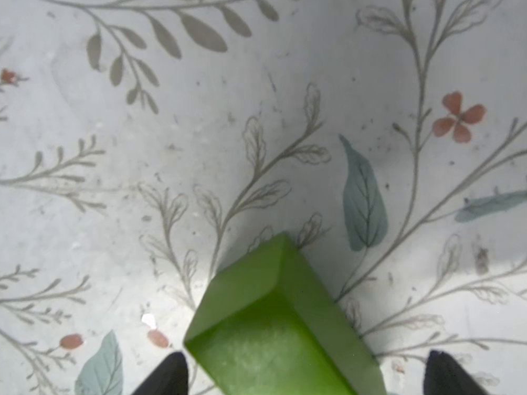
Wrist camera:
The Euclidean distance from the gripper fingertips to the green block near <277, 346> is 0.014m.
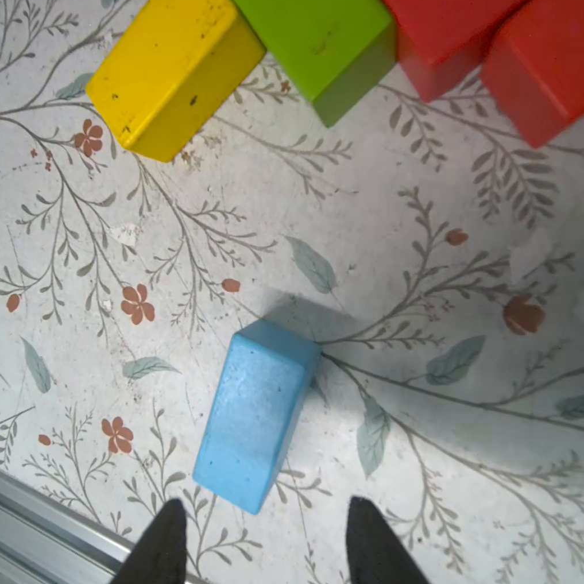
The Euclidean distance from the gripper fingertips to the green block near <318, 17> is 0.130m.
